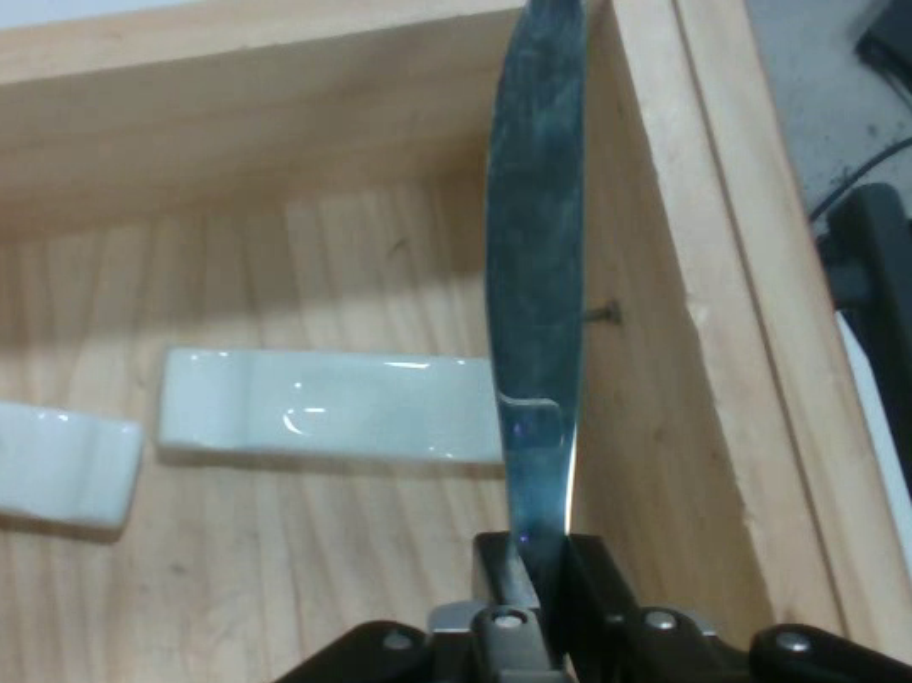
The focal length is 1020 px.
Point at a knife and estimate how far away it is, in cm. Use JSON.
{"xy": [536, 136], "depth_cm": 17.5}
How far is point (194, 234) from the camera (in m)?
0.348
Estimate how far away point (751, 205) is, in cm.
24.8
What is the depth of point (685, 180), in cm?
25.0
